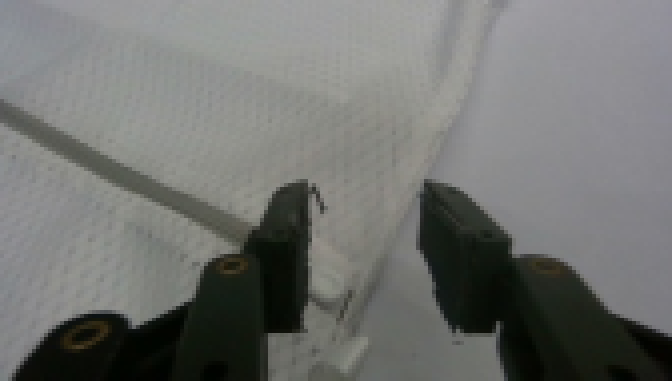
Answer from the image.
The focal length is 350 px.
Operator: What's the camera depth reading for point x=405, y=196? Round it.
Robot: 15 centimetres
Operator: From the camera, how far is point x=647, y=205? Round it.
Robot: 15 centimetres
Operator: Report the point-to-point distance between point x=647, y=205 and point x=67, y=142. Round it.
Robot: 27 centimetres
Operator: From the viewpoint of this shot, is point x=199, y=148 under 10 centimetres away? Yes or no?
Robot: No
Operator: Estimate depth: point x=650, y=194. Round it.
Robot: 16 centimetres
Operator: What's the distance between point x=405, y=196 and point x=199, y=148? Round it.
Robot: 10 centimetres
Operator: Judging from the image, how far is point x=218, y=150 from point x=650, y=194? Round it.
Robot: 20 centimetres
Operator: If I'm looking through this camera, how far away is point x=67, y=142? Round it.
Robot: 17 centimetres
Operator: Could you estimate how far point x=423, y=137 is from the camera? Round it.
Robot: 16 centimetres
